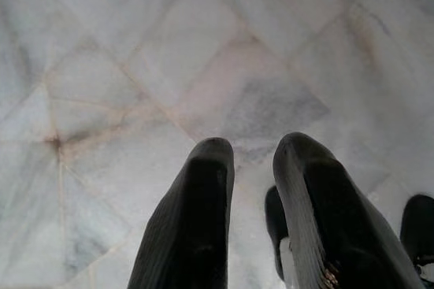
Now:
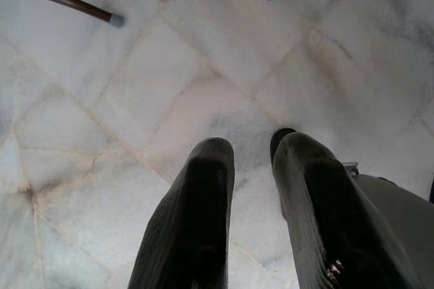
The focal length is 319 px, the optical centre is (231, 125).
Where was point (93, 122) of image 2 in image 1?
[125, 77]
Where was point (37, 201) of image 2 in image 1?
[63, 151]
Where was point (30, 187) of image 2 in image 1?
[57, 137]
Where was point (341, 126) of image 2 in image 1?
[373, 101]
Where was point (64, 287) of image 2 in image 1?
[84, 238]
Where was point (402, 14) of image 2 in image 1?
out of view
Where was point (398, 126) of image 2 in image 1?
[429, 105]
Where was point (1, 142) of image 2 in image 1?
[32, 90]
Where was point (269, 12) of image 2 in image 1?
out of view
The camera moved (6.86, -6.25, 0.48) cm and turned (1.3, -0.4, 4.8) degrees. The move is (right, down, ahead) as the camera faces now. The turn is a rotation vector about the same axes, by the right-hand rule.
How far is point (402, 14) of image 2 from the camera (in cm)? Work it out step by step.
Match in image 1: out of view, so can't triangulate
Depth by eye: about 64.4 cm
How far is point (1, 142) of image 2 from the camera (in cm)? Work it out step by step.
Match in image 1: (32, 90)
Lens distortion: small
Without the rotation = (32, 90) rotated by (-1.3, 0.4, -4.8) degrees = (33, 114)
Shift in x = 33 - 1 = 32 px
Pixels from centre = 33 - 231 = -198 px
Depth = (focal length * move right - pixels from centre * move ahead) / shift = (319 * 6.86 - (-198) * 0.48) / 32 = (2188.34 - (-95.04)) / 32 = 2283.38 / 32 = 71.4 cm
